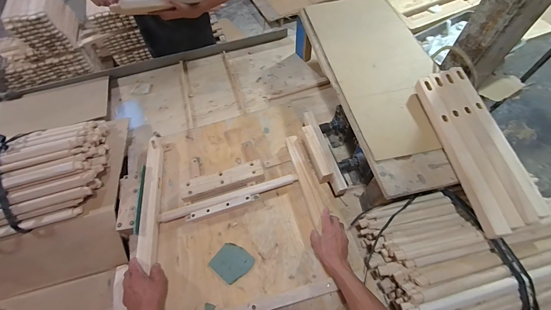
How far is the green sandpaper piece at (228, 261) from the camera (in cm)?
69.5
